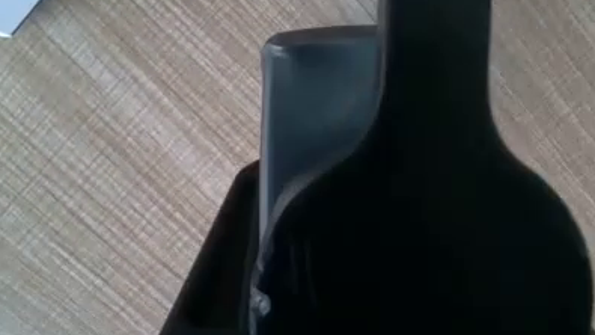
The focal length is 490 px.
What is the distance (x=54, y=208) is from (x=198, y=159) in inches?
2.08

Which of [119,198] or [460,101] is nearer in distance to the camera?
[460,101]

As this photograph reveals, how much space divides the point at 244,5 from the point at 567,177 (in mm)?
128

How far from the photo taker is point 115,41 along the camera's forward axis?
0.539 feet

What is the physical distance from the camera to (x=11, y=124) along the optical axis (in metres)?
0.167

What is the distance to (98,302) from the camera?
176 mm

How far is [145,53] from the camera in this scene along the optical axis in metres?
0.165

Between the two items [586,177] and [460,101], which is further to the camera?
[586,177]

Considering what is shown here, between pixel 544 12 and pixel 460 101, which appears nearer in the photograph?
pixel 460 101

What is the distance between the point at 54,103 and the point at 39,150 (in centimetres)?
1.7

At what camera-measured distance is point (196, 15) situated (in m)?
0.164

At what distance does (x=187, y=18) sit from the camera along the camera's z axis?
0.164 meters

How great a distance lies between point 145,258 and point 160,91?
0.193 ft

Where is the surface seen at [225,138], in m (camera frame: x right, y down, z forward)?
(-0.025, -0.010, 0.170)

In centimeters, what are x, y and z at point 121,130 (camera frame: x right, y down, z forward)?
(-5.9, -1.2, 16.8)

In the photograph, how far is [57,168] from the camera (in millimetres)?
169

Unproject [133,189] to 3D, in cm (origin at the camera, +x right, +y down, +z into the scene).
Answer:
(-5.7, 0.8, 17.1)

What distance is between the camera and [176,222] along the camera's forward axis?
0.567ft

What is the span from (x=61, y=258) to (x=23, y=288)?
1.8 centimetres

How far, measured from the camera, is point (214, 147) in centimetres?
17.0

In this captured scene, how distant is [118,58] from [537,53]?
141 millimetres
